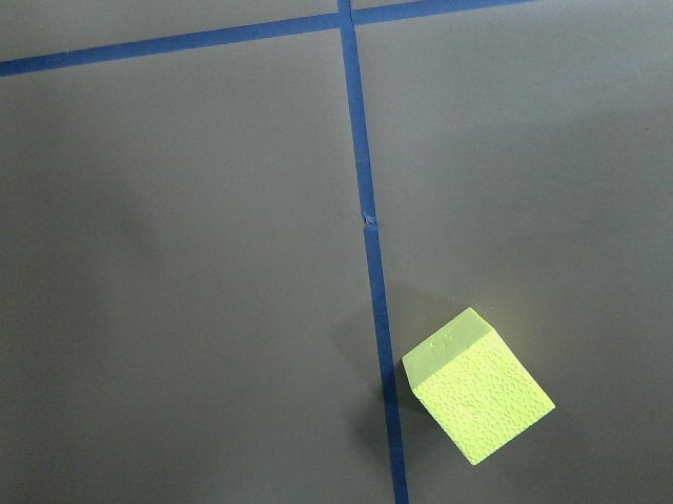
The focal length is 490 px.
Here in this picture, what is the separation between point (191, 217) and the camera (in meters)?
0.335

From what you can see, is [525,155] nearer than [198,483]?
Yes

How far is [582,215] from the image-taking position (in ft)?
1.074

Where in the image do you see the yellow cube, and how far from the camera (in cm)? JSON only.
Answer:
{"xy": [478, 385], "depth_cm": 27.9}

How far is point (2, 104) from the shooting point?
33.0 cm

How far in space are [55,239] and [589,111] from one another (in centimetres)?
37.1

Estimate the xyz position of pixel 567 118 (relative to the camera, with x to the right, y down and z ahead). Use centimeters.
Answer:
(15.1, -9.0, 32.1)

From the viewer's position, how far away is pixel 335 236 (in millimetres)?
334

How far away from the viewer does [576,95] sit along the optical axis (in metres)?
0.319

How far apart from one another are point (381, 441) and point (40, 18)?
1.217 feet

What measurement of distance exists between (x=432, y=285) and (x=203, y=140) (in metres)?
0.184

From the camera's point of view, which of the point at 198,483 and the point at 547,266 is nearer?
the point at 547,266

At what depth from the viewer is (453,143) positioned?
0.325 metres

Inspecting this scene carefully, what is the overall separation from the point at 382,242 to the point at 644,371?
0.202m

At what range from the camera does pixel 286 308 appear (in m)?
0.340

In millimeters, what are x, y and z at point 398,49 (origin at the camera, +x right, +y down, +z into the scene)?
(40, -134, 320)

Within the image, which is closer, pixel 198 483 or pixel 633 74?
pixel 633 74

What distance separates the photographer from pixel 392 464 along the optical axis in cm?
34.9
